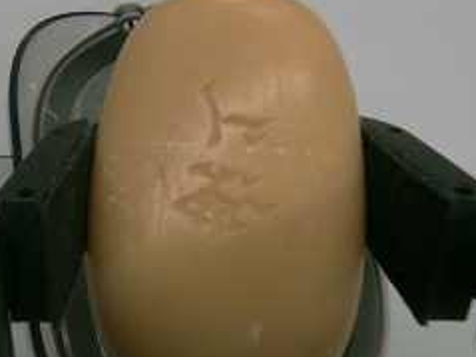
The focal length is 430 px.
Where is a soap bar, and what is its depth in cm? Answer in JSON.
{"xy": [226, 246], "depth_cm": 7.5}
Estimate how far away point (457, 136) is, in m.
0.18
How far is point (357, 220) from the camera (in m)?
0.08
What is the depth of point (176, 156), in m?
0.08
